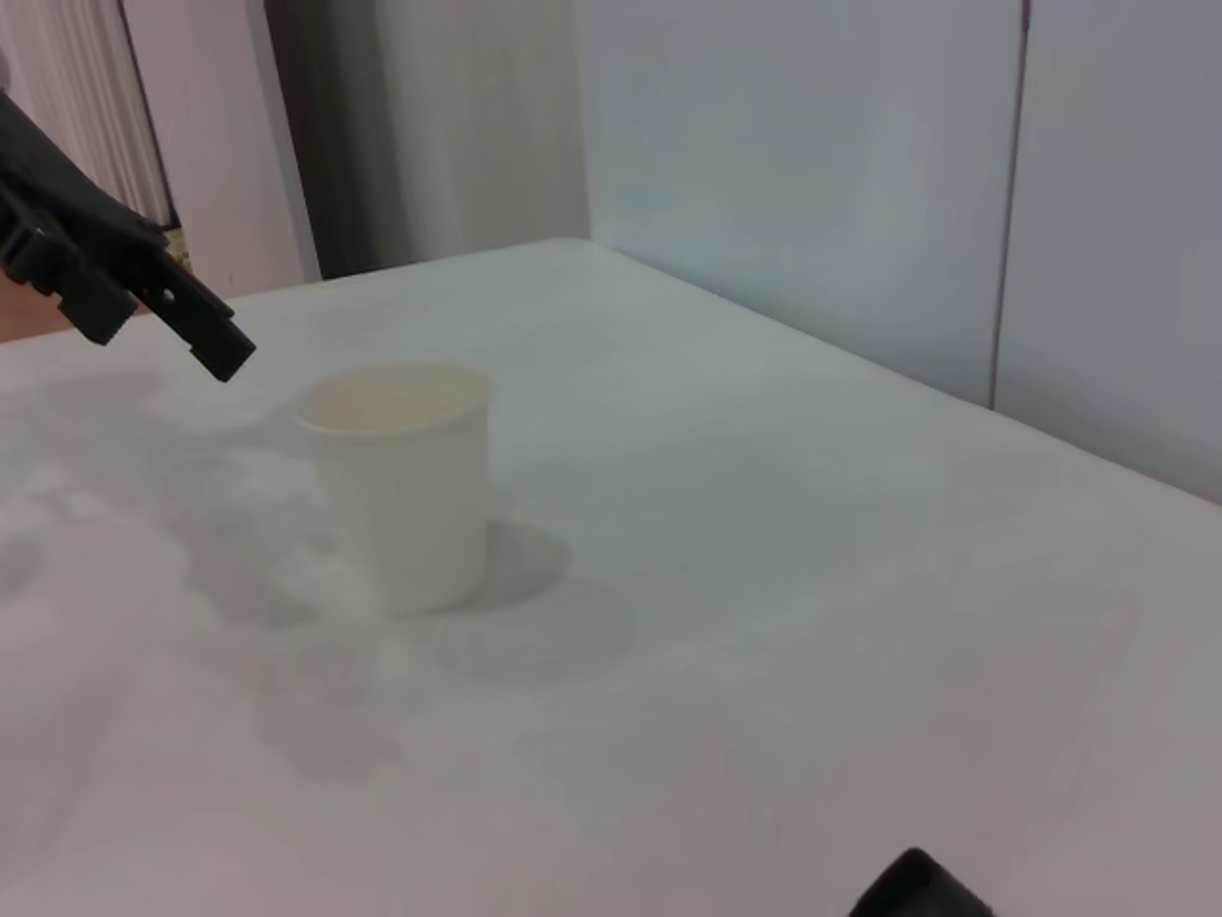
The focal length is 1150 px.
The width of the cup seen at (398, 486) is 6 centimetres.
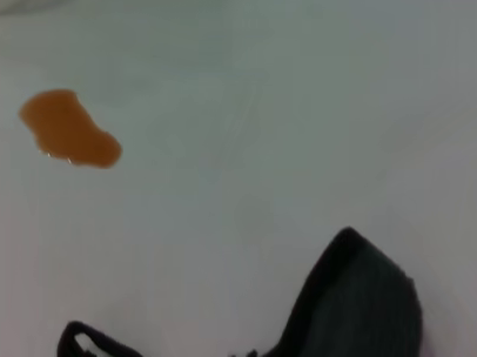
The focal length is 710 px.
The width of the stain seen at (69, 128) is 3 centimetres.
